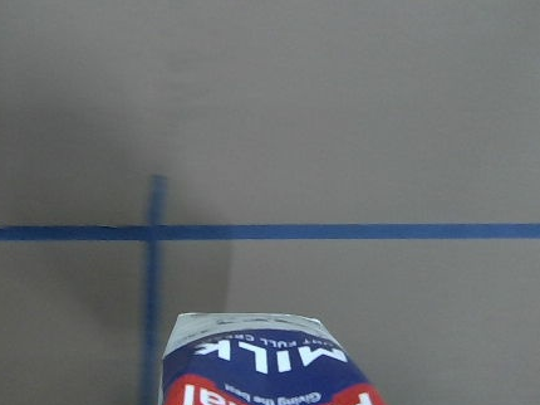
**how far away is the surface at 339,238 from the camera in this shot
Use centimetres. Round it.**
39 cm

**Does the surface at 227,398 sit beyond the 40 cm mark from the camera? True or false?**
false

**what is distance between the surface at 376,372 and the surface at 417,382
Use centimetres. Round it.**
3 cm

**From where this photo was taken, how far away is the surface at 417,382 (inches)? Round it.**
16 in

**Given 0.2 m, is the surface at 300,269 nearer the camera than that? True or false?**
false

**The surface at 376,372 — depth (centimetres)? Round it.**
39 cm

